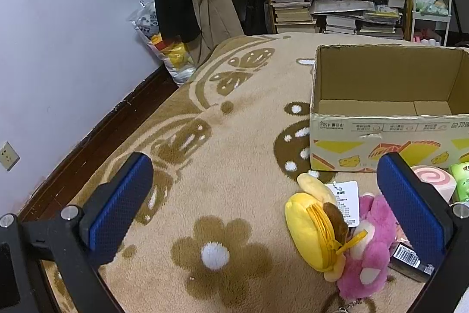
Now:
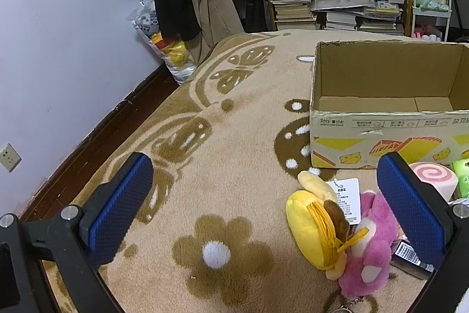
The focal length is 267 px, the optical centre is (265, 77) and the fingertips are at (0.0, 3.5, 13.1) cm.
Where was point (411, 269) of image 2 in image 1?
[409, 272]
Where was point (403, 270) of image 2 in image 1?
[401, 273]
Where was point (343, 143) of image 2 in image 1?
[342, 146]
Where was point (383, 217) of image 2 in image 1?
[382, 219]
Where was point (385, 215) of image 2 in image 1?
[383, 218]
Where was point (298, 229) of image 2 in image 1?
[298, 231]
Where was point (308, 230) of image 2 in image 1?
[307, 232]
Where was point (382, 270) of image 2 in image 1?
[381, 272]
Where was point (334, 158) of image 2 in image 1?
[333, 161]
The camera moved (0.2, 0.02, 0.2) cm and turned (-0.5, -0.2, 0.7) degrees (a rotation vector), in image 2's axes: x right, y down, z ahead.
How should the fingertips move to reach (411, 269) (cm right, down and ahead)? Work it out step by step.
Same point in image 1: (409, 272)
Lens distortion: too large to triangulate
Estimated depth ~ 18.6 cm
Right of the camera ~ 14.8 cm
Down from the camera ~ 19.4 cm
From the fingertips = (right, down, depth) - fingertips = (14.8, 19.4, 18.6) - (0.0, 3.5, 13.1) = (14.8, 15.9, 5.5) cm
Between the fingers? no
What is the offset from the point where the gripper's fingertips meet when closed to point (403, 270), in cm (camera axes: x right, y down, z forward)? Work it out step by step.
Same point in image 1: (401, 273)
Lens distortion: too large to triangulate
Estimated depth ~ 19.7 cm
Right of the camera ~ 14.5 cm
Down from the camera ~ 20.3 cm
From the fingertips = (right, down, depth) - fingertips = (14.5, 20.3, 19.7) - (0.0, 3.5, 13.1) = (14.5, 16.8, 6.6) cm
Between the fingers? no
